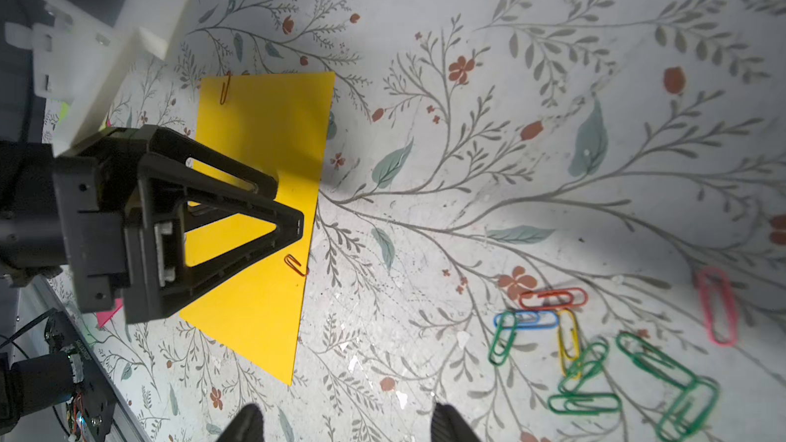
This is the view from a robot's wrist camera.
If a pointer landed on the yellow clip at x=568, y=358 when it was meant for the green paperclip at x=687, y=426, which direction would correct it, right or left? right
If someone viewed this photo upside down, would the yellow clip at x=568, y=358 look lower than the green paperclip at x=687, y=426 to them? yes
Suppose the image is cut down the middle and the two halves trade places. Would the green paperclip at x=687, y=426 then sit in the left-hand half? yes
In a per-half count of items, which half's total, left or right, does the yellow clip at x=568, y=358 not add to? left
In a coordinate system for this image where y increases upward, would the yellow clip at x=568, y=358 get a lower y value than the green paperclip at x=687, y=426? no
